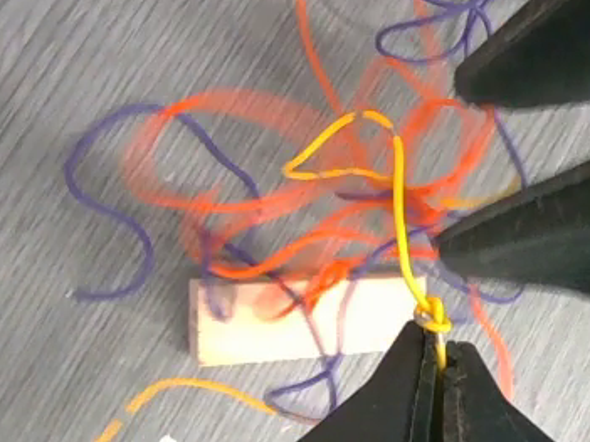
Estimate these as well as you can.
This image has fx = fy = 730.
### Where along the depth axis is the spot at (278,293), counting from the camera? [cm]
23.3 cm

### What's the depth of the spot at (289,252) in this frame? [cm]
24.3 cm

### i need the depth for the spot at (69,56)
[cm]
21.9 cm

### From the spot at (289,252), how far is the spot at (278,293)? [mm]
16 mm

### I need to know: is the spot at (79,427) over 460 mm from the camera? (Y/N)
N

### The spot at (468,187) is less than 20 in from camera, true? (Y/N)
Y

